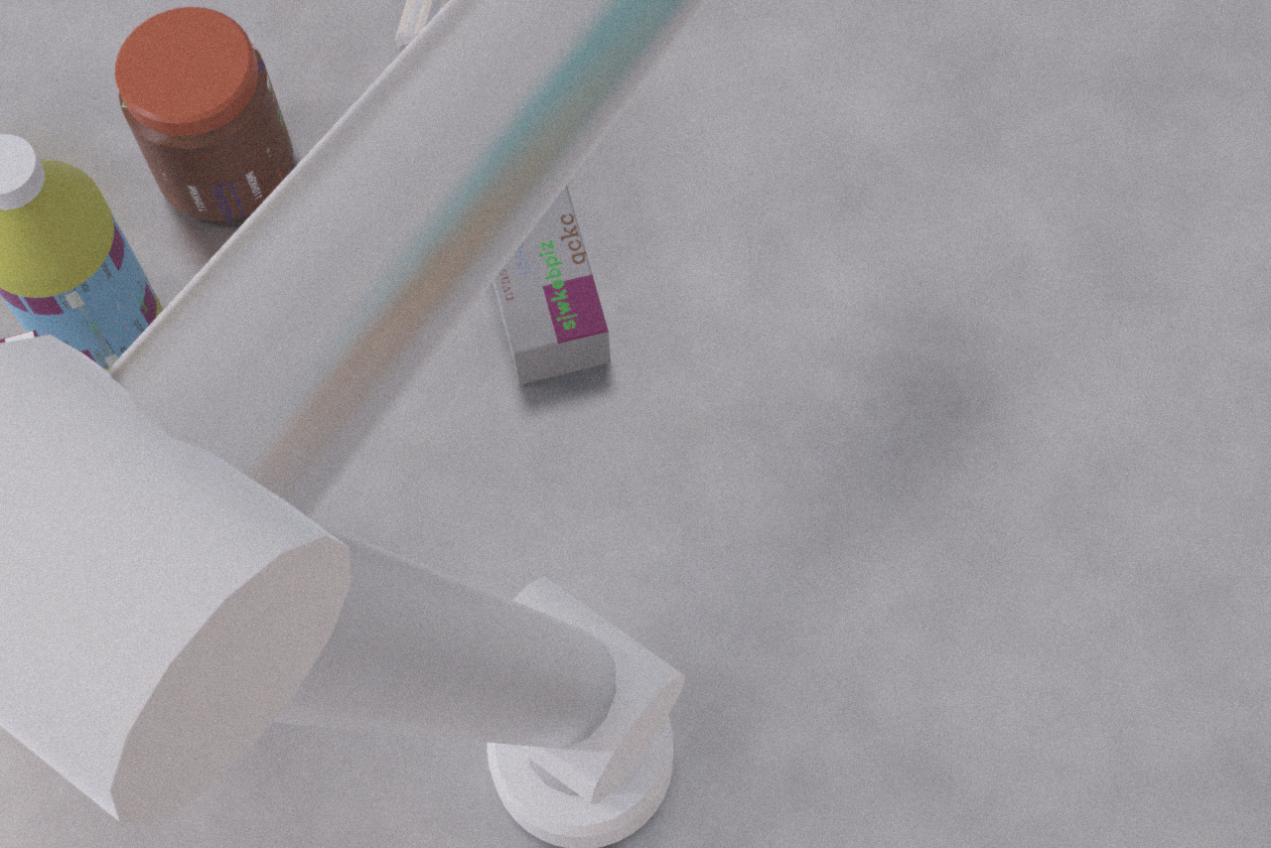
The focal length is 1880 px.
### How far is the bottle at pixel column 68, row 257 from where the picture was taken, in cm?
About 84.0 cm

### From the viewpoint of this shot, is the jar at pixel column 204, row 112 under 50 cm away?
No

### What's the camera's distance to the point at column 59, row 169, in cm?
About 84.3 cm

### How much distance separates the camera from the point at column 309, row 452, in cm?
About 35.9 cm

### Which of the point at column 956, row 203 and the point at column 289, row 258 is the camera farther from?
The point at column 956, row 203

### Check whether the distance from the camera to the point at column 623, row 829 is below 40 cm.
No

